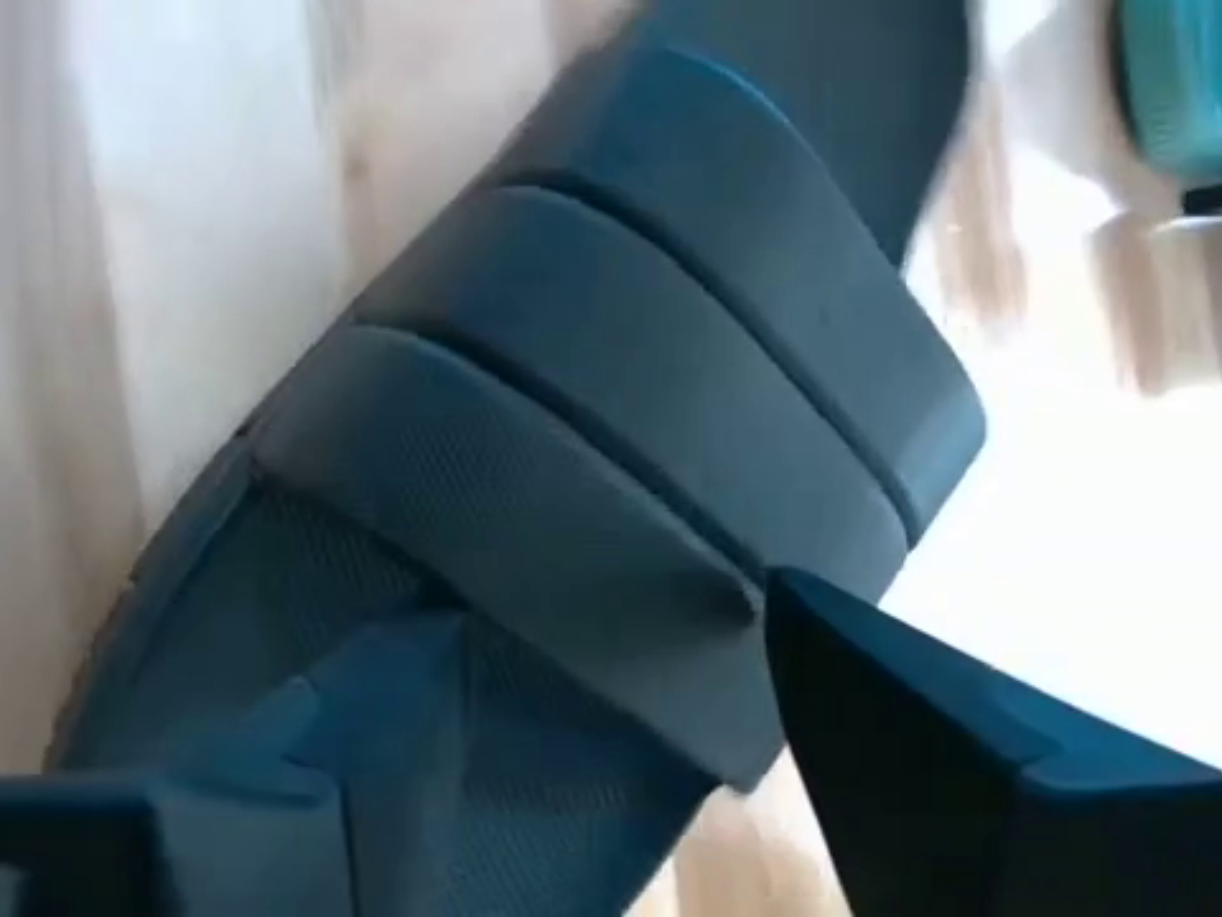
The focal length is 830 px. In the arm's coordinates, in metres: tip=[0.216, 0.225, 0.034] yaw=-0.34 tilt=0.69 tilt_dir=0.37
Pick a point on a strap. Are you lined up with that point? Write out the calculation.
Strap: pixel (744, 689)
Where the gripper would land, going straight down: (636, 603)
Error right in the image ≈ 0.010 m
Error up in the image ≈ -0.011 m
Image right, in the arm's axes = (cos(yaw), sin(yaw)) = (cos(-0.34), sin(-0.34)) = (0.943, -0.333)
Image up, in the arm's axes = (-sin(yaw), cos(yaw)) = (0.333, 0.943)
Move = error right · image right + error up · image up = 0.010 · (0.943, -0.333) + (-0.011) · (0.333, 0.943) = (0.006, -0.014) m
Target = tip + move = (0.216, 0.225) + (0.006, -0.014) = (0.222, 0.211) m
Distance to move = √(0.006² + (-0.014)²) = 0.015 m
Lined up (within 0.02 m)? 0.015 < 0.02, so yes
